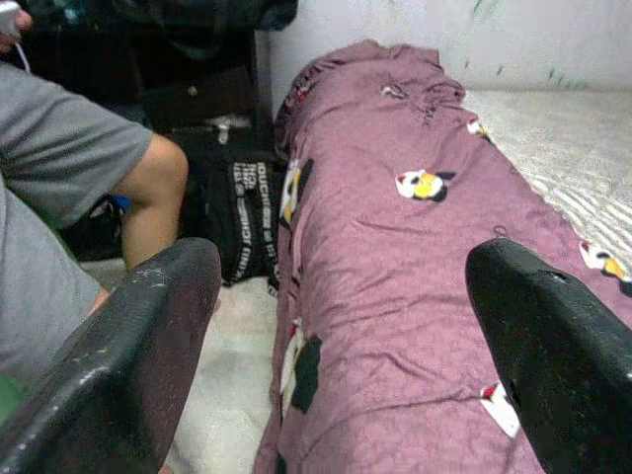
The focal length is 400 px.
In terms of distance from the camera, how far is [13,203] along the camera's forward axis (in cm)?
48.9

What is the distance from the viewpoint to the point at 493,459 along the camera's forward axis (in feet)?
1.229

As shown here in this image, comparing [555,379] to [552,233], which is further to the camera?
[552,233]

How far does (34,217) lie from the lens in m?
0.508

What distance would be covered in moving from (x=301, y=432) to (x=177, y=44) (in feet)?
2.761

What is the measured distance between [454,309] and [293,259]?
33.3cm

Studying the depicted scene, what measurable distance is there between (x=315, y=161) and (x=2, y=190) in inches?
22.81

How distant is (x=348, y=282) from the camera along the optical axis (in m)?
0.583

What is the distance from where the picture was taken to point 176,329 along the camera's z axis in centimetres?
7.3

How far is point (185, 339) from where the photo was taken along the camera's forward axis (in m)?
0.079

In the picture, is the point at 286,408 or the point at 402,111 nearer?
the point at 286,408

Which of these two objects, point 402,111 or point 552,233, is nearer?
point 552,233

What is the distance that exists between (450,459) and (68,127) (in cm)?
71.3

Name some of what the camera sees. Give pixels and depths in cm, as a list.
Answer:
- blanket (396,258): 61.2 cm

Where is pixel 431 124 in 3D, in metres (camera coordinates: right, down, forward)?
(0.288, -0.285, 1.016)

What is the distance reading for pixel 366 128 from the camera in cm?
97.5

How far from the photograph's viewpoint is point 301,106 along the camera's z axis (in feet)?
3.855

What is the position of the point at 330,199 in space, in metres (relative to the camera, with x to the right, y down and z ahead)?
(0.023, -0.070, 0.767)
